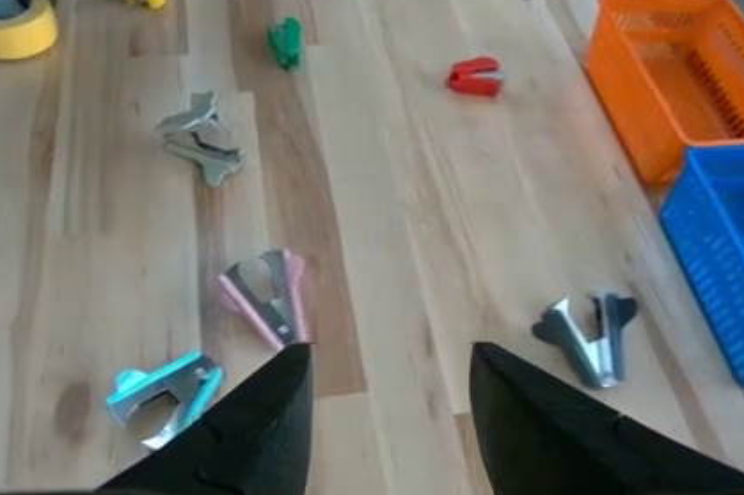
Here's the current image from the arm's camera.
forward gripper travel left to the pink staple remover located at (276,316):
19.2 cm
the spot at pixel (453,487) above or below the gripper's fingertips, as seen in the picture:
below
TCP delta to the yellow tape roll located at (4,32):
24.4 cm to the left / 6.9 cm up / 32.3 cm forward
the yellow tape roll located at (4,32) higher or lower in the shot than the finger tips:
higher
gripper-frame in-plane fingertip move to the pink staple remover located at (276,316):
5.0 cm to the left / 8.1 cm down
